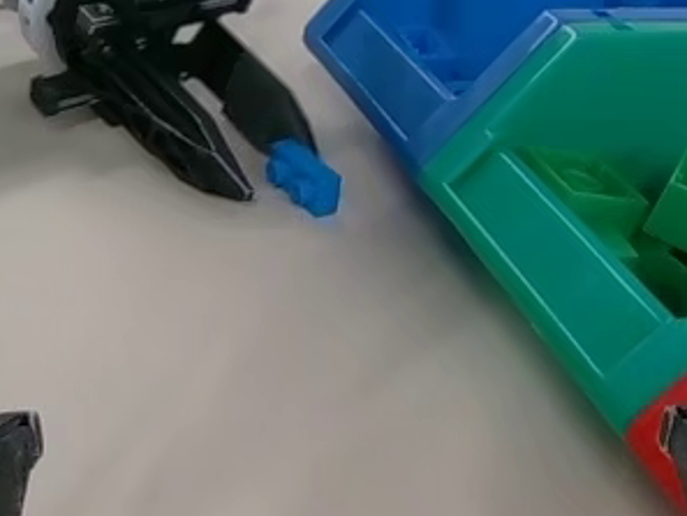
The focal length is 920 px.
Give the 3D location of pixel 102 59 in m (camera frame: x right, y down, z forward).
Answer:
(-0.089, -0.072, 0.343)

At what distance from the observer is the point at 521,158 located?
0.966 feet

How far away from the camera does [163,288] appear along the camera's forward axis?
0.923 feet

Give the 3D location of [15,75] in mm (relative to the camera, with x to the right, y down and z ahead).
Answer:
(-137, -76, 386)

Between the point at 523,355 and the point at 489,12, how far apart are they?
0.188 m

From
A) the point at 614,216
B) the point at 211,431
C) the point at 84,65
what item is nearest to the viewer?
the point at 211,431

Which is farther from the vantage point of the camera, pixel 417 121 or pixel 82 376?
pixel 417 121

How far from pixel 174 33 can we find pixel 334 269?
127 millimetres

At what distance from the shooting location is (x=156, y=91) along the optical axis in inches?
13.35

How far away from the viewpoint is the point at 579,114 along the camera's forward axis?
30.0cm

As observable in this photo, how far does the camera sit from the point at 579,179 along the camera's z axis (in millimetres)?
298

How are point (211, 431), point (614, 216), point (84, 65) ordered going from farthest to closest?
point (84, 65) > point (614, 216) > point (211, 431)

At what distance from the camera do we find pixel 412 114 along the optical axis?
1.055 feet

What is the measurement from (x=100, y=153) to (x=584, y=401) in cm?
19.5

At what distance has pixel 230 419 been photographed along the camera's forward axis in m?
0.238

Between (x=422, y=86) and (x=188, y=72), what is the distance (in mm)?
110

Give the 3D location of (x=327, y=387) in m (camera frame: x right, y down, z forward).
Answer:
(-0.005, 0.036, 0.253)

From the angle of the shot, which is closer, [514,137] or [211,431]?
[211,431]

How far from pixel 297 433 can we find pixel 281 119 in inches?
6.04

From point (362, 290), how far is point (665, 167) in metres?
0.120

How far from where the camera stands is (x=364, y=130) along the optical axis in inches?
15.21

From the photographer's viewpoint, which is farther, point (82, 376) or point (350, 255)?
point (350, 255)

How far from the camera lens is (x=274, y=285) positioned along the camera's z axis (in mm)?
290
